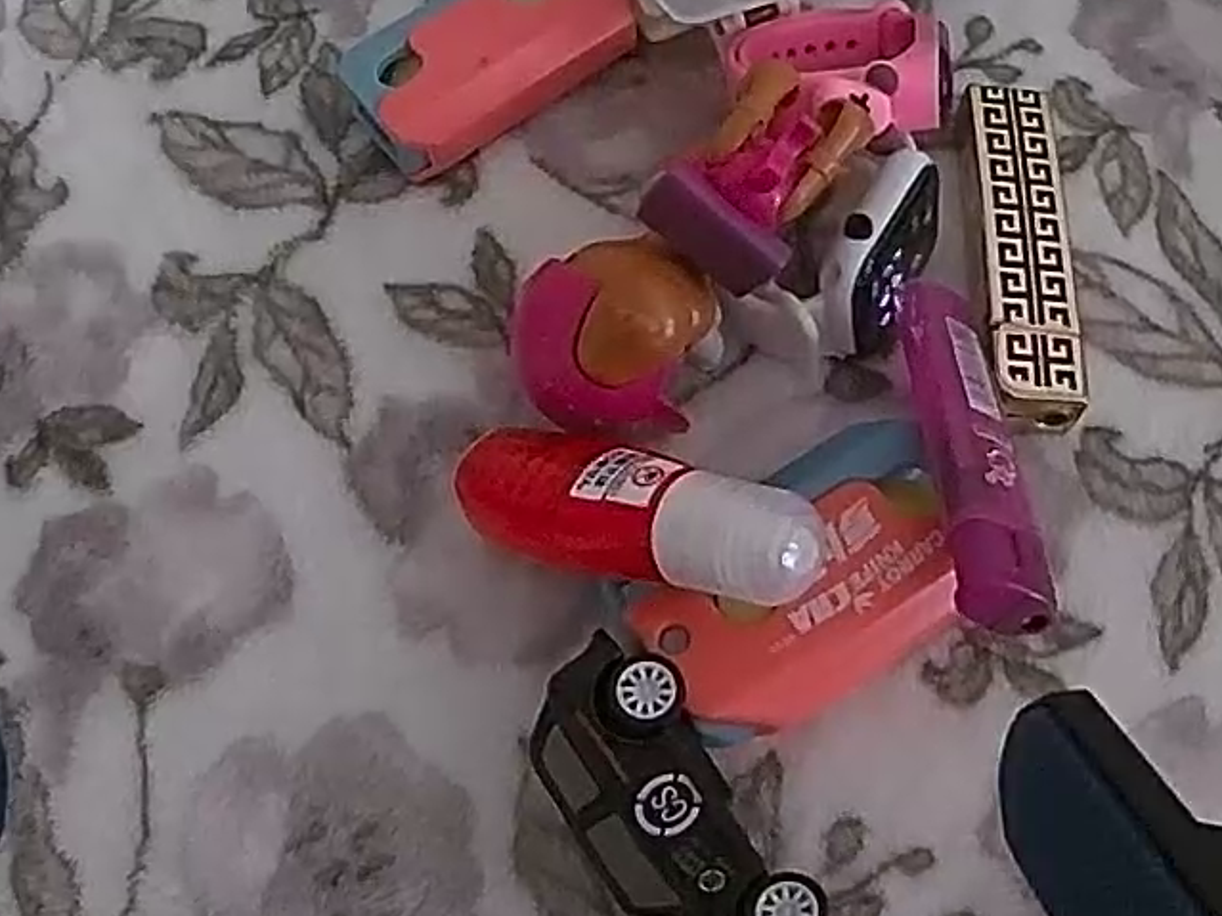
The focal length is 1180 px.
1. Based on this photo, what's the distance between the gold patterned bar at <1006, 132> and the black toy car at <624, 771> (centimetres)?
16.3 cm
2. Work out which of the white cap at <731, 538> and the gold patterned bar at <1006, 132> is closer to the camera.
the white cap
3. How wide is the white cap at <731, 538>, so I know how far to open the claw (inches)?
0.7 in
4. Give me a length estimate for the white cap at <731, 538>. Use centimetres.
2.8 cm
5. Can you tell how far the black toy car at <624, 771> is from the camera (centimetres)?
18.4 cm
